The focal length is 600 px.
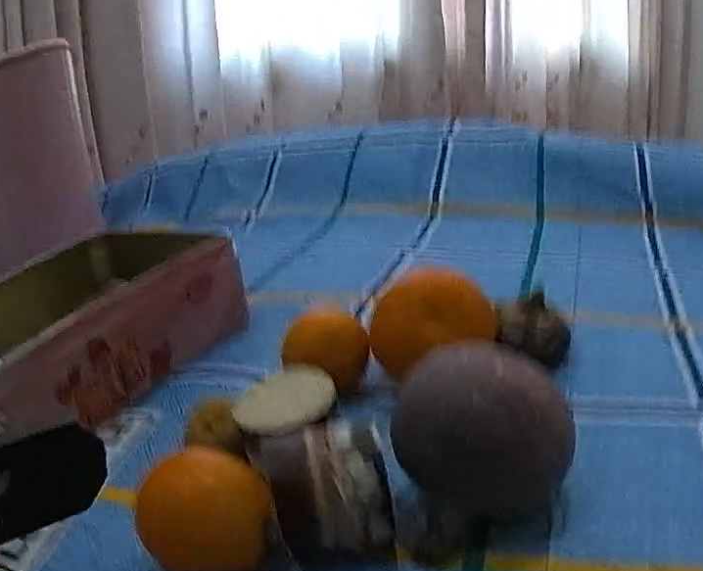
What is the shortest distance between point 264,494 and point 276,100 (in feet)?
4.318

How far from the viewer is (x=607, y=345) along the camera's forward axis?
9.50 inches

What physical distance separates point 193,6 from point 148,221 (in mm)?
772

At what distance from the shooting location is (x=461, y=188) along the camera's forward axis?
450 millimetres

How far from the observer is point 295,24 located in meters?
1.313

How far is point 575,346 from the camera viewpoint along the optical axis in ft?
0.799

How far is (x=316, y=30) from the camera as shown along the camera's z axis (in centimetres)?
134.1

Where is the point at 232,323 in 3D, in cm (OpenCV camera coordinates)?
(-6.0, 1.7, 30.2)

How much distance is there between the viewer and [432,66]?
1.474 m

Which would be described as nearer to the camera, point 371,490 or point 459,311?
point 371,490

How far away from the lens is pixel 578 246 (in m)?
0.361

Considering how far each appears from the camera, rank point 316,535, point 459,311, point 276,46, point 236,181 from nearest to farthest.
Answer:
point 316,535 < point 459,311 < point 236,181 < point 276,46

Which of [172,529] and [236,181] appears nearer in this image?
[172,529]

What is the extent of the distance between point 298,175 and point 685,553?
17.56 inches

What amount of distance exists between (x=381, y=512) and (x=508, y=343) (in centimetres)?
10.7

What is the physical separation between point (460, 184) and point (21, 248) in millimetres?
395

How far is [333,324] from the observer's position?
0.227 meters

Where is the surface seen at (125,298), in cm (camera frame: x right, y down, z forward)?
(-9.8, 0.0, 25.0)

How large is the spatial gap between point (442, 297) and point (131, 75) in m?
1.101

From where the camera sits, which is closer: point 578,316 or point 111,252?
point 578,316

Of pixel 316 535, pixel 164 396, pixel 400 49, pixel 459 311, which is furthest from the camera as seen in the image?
pixel 400 49

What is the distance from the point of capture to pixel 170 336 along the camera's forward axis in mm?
269

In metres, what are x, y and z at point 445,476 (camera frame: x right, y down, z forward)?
(0.023, 0.048, 0.144)
